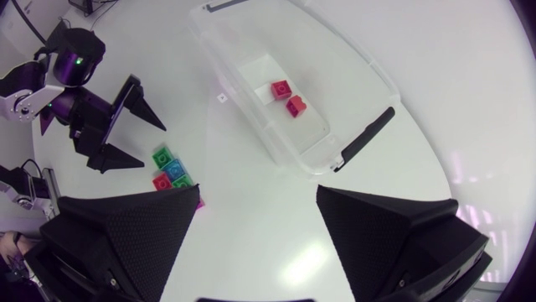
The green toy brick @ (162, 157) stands 2.0 cm high.
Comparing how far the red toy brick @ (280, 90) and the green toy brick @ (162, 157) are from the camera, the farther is the red toy brick.
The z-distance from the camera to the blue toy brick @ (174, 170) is 31.2 cm.
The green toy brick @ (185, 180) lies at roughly 31.1 cm from the camera.
